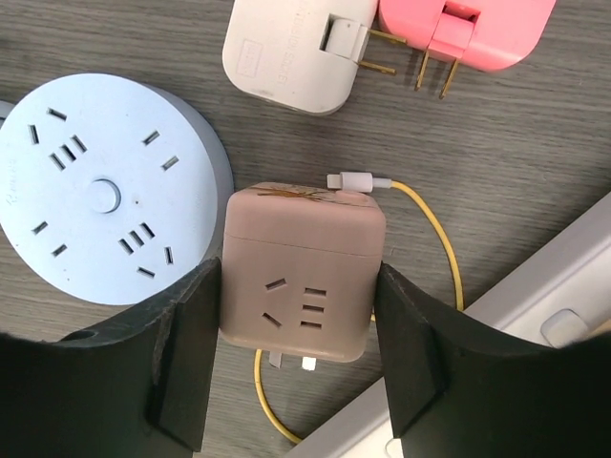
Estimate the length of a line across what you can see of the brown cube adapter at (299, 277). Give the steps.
True size: about 5.5 cm
Edges: (221, 268), (375, 286)
Apparent size = sqrt((375 - 221)^2 + (286 - 268)^2) = 155 px
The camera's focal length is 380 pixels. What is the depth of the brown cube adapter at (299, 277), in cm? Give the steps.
Depth = focal length * true size / apparent size = 380 * 5.5 / 155 = 13.5 cm
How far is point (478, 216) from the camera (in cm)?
17.5
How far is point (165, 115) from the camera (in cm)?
15.1
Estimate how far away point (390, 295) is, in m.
0.12
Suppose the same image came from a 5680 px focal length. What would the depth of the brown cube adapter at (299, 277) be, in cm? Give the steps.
Depth = focal length * true size / apparent size = 5680 * 5.5 / 155 = 201.5 cm
